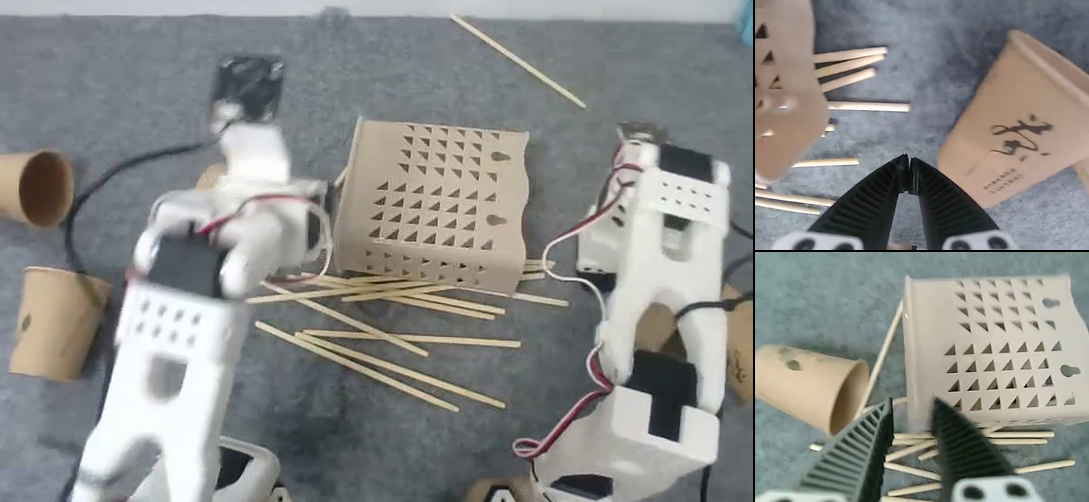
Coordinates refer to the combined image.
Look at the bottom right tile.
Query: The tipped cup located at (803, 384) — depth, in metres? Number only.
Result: 0.215
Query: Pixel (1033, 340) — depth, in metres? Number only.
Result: 0.159
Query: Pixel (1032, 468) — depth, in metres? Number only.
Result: 0.254
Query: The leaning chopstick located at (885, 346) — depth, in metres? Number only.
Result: 0.289
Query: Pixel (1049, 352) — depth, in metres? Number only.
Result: 0.157
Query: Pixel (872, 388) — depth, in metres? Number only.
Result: 0.276
